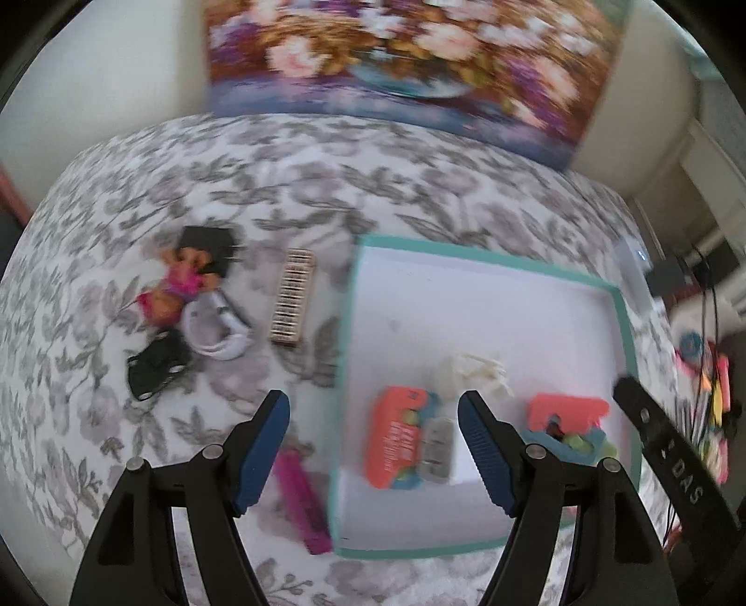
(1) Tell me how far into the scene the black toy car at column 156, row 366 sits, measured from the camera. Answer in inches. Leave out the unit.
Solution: 7
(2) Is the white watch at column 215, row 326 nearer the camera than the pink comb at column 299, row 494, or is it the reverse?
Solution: pink comb
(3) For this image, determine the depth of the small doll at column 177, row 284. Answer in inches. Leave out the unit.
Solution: 7
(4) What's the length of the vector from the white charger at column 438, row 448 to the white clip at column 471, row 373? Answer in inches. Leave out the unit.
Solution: 2
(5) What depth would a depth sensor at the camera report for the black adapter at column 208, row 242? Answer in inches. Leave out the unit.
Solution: 8
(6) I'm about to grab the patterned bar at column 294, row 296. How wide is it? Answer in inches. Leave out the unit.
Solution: 1
